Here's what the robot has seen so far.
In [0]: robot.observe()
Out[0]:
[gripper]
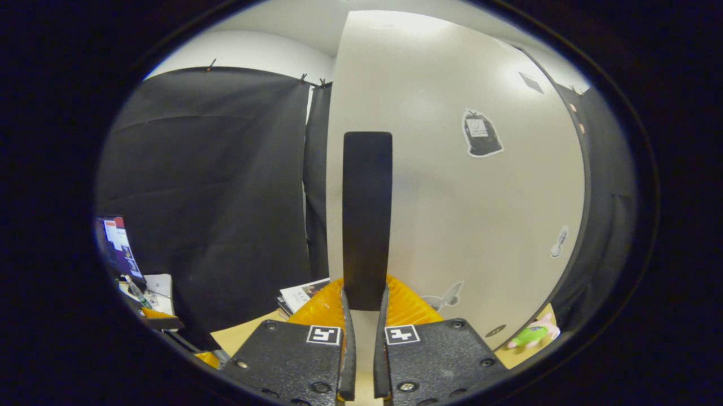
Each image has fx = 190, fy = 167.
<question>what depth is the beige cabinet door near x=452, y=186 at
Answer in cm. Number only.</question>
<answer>12.7</answer>
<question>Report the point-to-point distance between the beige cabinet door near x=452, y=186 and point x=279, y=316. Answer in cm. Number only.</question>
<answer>68.5</answer>
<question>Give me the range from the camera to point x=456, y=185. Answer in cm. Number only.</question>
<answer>12.6</answer>
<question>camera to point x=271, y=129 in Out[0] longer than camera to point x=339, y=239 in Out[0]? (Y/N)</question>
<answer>Y</answer>
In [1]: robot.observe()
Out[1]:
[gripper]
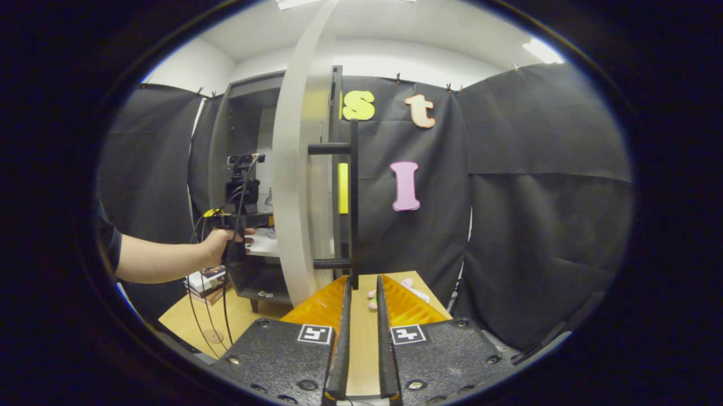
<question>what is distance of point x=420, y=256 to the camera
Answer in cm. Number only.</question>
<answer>107.8</answer>
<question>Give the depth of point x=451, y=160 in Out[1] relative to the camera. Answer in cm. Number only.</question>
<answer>109.4</answer>
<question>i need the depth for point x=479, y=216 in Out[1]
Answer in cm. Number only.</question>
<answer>109.3</answer>
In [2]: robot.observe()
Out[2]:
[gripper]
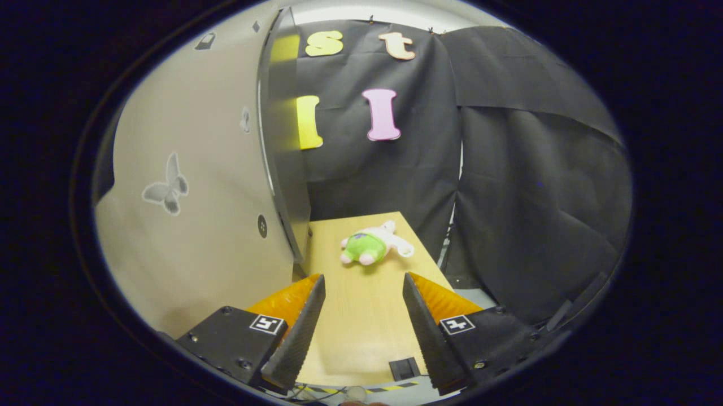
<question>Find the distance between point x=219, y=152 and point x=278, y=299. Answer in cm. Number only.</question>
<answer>19.6</answer>
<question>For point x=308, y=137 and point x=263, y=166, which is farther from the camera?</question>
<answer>point x=308, y=137</answer>
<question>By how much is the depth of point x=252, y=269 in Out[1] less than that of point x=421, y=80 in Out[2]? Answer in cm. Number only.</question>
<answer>23.9</answer>
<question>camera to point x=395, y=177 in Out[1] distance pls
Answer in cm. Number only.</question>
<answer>104.7</answer>
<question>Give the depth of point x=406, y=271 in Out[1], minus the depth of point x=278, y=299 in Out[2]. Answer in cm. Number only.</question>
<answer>96.4</answer>
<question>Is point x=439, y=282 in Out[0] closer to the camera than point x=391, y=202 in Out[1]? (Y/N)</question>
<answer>Y</answer>
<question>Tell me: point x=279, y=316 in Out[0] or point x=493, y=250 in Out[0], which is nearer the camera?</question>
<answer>point x=493, y=250 in Out[0]</answer>
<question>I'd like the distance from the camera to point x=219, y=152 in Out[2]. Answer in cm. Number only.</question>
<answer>15.9</answer>
